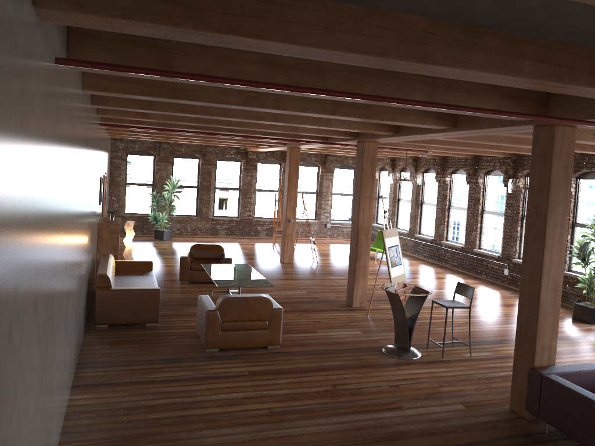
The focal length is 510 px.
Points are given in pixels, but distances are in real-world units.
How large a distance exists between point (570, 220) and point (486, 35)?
913 cm

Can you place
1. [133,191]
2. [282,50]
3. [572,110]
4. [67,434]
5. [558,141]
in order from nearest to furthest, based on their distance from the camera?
1. [282,50]
2. [67,434]
3. [572,110]
4. [558,141]
5. [133,191]

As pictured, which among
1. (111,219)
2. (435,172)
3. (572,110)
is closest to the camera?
(572,110)

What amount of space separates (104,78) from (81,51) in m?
1.47

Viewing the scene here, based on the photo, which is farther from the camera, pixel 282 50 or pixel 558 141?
pixel 558 141

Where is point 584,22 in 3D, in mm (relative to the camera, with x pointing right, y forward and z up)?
(1639, 2936, 1006)

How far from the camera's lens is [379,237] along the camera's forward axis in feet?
52.4

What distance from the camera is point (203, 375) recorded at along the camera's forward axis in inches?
237

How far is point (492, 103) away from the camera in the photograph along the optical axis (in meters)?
4.95

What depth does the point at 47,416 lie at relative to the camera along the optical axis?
3625 millimetres

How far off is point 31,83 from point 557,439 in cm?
542

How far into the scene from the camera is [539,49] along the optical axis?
3.29 m

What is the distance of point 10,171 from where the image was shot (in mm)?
2071

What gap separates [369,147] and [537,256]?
177 inches

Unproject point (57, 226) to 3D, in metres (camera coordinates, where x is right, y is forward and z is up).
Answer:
(-1.72, 3.70, -0.19)

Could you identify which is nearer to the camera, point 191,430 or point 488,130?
point 191,430

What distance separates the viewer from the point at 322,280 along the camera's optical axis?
11832mm

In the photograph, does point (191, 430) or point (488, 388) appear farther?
point (488, 388)

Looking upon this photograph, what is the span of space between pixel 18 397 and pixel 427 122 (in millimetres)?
5289

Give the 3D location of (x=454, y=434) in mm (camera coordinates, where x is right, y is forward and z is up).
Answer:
(1522, 4984, -2281)

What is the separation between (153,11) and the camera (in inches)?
99.8

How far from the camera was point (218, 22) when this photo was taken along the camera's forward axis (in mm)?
2637

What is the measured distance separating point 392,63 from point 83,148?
12.8 ft
